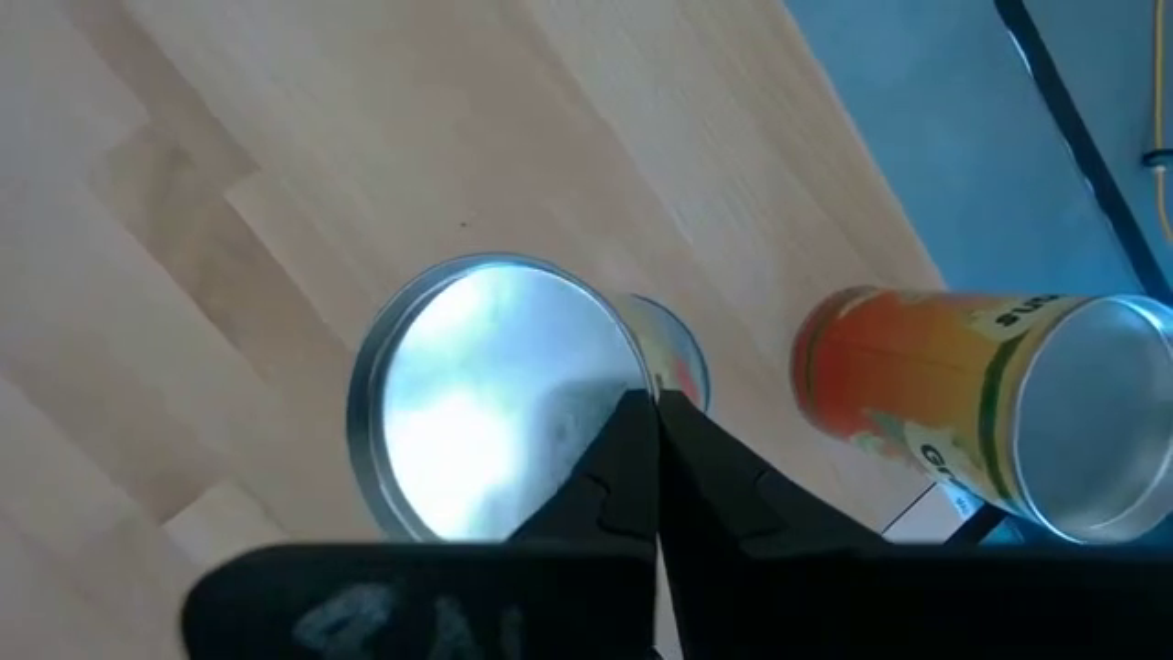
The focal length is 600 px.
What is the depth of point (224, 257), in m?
0.327
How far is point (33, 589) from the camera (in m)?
0.318
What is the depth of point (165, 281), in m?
0.321
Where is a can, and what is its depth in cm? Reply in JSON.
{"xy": [1003, 391], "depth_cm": 15.7}
